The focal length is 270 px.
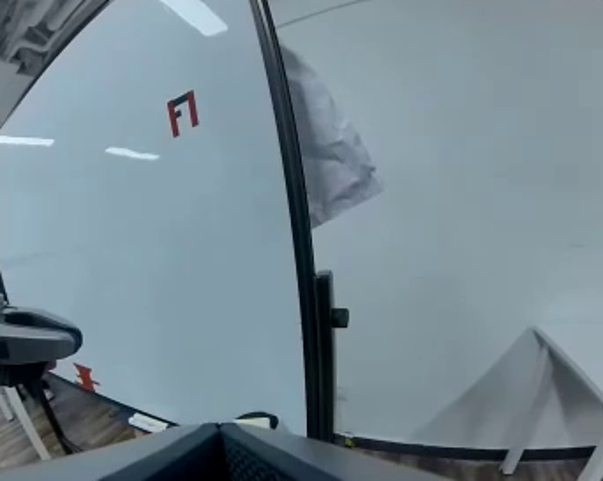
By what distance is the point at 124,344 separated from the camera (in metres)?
0.435

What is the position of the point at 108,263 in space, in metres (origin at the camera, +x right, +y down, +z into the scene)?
(-0.365, 0.030, 0.420)

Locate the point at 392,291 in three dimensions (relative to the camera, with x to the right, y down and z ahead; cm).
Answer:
(40.1, 21.0, 118.1)

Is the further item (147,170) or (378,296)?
(378,296)

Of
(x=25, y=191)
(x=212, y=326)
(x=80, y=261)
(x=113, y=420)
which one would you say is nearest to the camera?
(x=212, y=326)

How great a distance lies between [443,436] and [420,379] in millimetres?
378

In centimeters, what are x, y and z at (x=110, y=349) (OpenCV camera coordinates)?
(-42.0, 23.6, 45.2)

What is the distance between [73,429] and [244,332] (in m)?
2.039

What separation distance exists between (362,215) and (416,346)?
0.625m

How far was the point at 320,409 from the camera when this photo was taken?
1.092ft

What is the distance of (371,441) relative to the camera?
1.221m

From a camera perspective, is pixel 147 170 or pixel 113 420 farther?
pixel 113 420

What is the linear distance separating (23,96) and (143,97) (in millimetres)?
539

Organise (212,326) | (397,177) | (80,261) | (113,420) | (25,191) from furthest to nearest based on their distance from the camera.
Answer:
(113,420)
(397,177)
(25,191)
(80,261)
(212,326)

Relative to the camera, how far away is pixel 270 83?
320 millimetres

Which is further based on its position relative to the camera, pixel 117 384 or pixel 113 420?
pixel 113 420

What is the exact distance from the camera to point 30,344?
138 millimetres

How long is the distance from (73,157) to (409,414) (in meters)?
1.651

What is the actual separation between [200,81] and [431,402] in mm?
1498

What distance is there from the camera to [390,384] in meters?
1.199

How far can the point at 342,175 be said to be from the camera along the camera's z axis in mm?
346

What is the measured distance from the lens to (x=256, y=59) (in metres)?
0.321

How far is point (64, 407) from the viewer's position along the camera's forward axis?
128.7 cm
